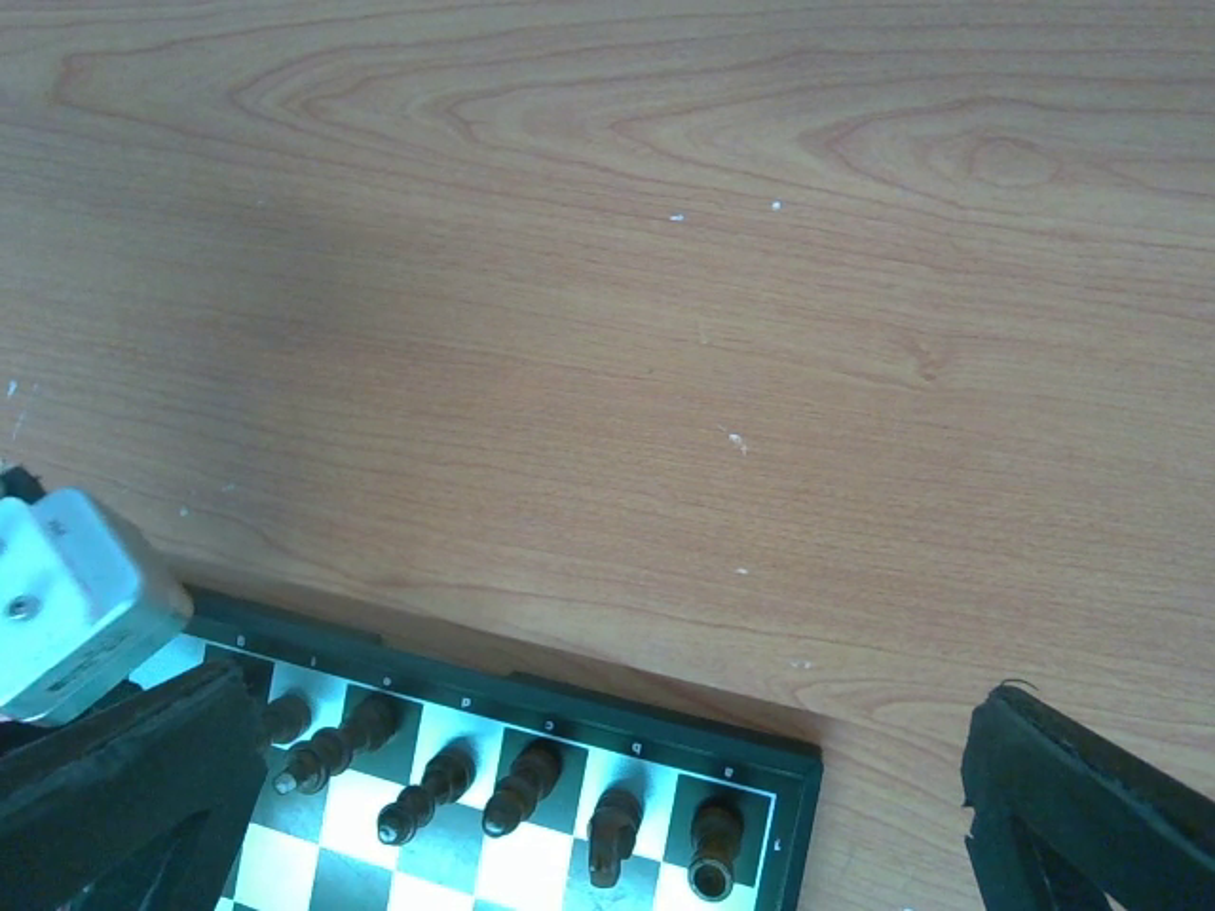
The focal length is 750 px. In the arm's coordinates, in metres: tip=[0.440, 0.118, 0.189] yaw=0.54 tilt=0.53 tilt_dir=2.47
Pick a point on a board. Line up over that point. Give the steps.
Board: pixel (627, 722)
Where the gripper would land: (717, 570)
Gap right in the picture ≈ -0.029 m
Gap up in the picture ≈ -0.051 m
Picture right, in the arm's axes = (cos(yaw), sin(yaw)) = (cos(0.54), sin(0.54)) = (0.858, 0.514)
Picture up, in the arm's axes = (-sin(yaw), cos(yaw)) = (-0.514, 0.858)
Move = gap right × picture right + gap up × picture up = -0.029 × (0.858, 0.514) + (-0.051) × (-0.514, 0.858) = (0.001, -0.059) m
New position = tip + move = (0.440, 0.118) + (0.001, -0.059) = (0.441, 0.059) m
Distance to move = √(0.001² + (-0.059)²) = 0.059 m
Lined up already (within 0.02 m)? 0.059 ≥ 0.02, so no
